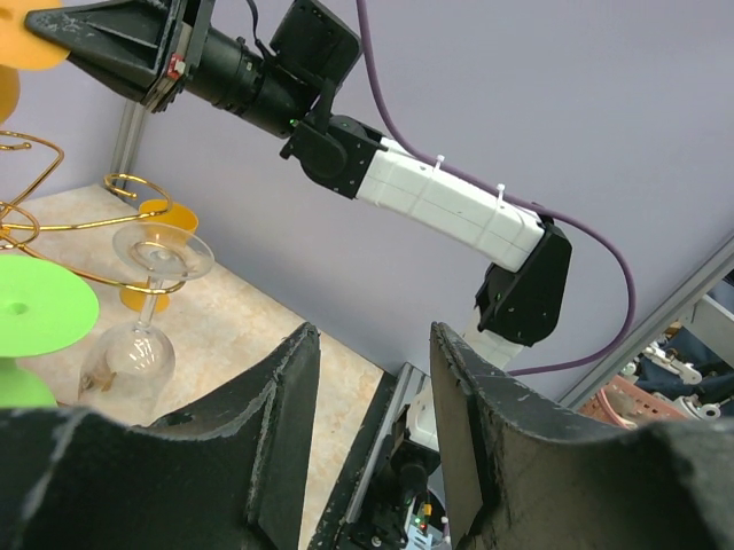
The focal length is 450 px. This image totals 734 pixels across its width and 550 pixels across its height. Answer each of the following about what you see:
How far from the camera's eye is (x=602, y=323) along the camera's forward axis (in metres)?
0.789

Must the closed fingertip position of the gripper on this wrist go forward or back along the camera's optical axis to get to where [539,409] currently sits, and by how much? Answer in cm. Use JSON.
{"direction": "back", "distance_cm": 7.1}

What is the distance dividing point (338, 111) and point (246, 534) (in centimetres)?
76.8

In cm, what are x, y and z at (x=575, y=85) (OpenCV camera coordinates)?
(30.2, -28.5, 66.3)

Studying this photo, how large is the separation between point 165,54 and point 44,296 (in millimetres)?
198

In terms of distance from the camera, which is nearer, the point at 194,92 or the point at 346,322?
the point at 194,92

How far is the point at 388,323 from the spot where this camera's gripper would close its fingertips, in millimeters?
776

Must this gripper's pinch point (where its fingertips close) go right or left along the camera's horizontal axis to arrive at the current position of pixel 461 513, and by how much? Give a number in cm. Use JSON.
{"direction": "right", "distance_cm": 1.8}

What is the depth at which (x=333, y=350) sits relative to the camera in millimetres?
870

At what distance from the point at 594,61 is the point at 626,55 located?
0.042 meters

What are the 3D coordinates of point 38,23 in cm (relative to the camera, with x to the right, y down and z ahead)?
(-22.2, -16.8, 29.5)

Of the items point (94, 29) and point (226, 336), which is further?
point (226, 336)

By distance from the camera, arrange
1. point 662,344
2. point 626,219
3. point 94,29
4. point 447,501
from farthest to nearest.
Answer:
1. point 662,344
2. point 626,219
3. point 94,29
4. point 447,501

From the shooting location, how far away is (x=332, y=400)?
76.6cm

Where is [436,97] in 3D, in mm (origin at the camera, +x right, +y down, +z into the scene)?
(103, -288, 722)

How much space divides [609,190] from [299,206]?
544 millimetres

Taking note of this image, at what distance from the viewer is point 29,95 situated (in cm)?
68.6

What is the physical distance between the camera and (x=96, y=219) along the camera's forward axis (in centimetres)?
82.8

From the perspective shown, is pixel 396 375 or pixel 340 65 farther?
pixel 396 375

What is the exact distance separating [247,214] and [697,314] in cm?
99.0

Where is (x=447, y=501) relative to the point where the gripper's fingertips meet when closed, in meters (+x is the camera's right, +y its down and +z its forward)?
(0.018, 0.039, -0.034)

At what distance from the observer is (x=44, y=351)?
21.8 centimetres

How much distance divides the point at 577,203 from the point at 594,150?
0.085 metres

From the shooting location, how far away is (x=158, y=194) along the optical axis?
3.113 ft

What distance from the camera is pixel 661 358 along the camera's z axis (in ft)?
4.086

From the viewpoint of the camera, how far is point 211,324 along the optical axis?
764 millimetres

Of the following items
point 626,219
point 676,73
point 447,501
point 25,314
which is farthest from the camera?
point 626,219
